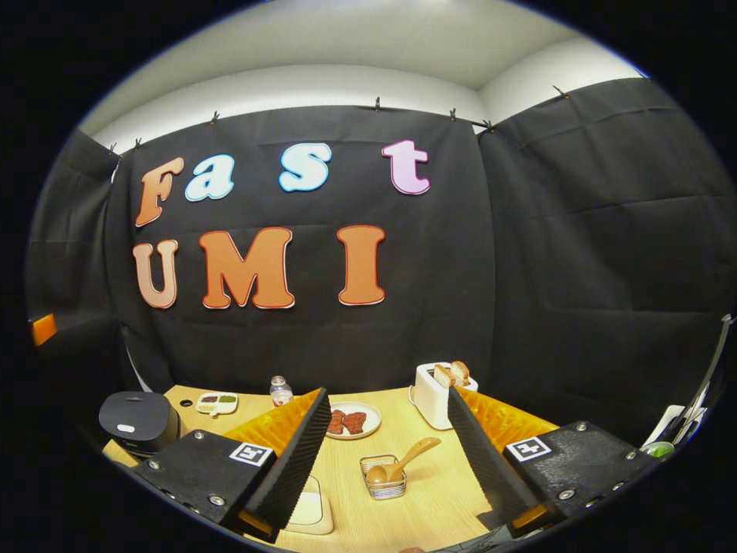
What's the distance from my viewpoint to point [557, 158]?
It's roughly 632 mm from the lens.
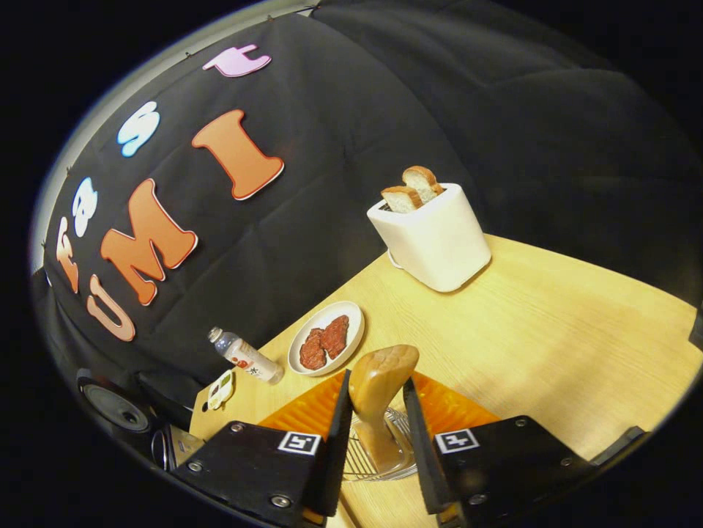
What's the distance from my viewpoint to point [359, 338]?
It's roughly 378 mm from the lens.
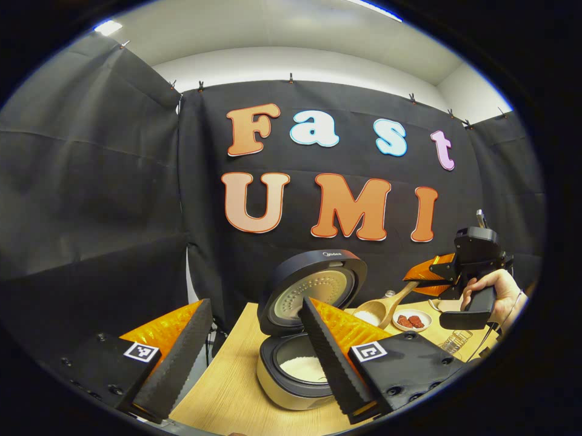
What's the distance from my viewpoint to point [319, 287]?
It's roughly 369 mm from the lens.
